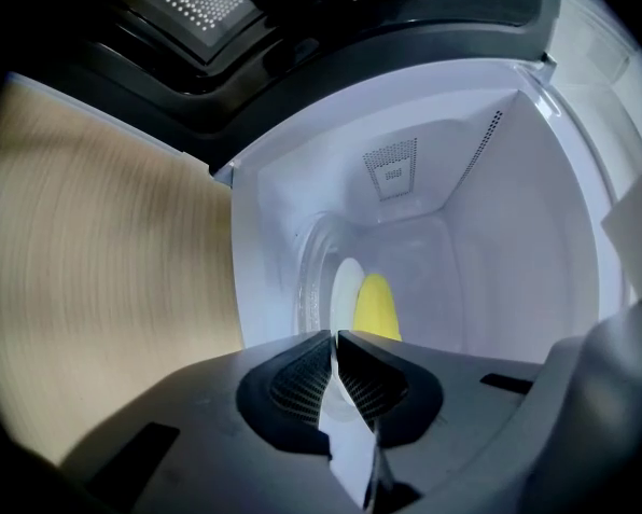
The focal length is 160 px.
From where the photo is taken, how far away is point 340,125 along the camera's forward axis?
0.07 metres

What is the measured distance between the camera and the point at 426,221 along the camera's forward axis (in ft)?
0.83

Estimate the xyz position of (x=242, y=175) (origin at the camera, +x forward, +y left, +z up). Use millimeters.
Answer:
(100, 54, 56)

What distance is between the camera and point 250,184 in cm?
9.9

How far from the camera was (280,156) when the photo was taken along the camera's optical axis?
9.0 centimetres

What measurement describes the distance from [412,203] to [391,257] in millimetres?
103

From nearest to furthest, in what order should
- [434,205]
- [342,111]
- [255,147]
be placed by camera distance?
[342,111] → [255,147] → [434,205]

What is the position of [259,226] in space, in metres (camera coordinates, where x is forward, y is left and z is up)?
(0.098, 0.039, 0.019)

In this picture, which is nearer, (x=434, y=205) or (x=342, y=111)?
(x=342, y=111)

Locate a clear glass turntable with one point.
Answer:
(308, 267)

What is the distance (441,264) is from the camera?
0.24m

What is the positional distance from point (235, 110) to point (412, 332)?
0.36 m

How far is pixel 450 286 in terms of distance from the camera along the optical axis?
23.3 cm

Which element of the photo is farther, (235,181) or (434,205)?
(434,205)

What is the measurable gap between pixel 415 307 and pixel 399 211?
17.4 cm

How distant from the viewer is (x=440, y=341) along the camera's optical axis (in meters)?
0.23

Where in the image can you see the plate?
(346, 282)

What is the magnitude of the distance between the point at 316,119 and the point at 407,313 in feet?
1.02

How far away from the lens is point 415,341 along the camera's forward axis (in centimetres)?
25.8
